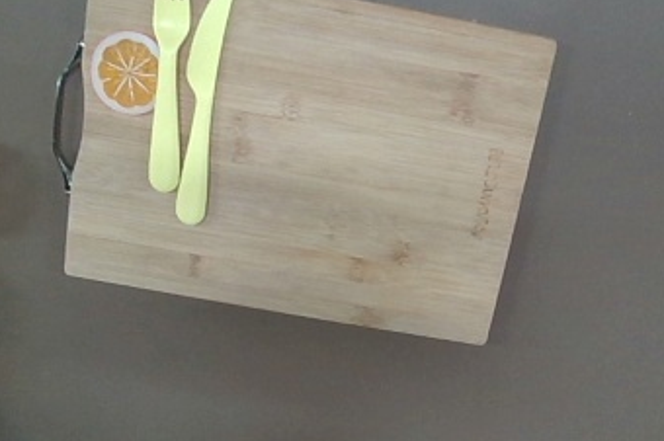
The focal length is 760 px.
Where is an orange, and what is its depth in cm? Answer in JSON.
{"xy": [125, 55], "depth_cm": 52.2}
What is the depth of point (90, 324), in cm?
58.3
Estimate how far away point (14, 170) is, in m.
0.553
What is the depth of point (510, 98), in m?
0.538
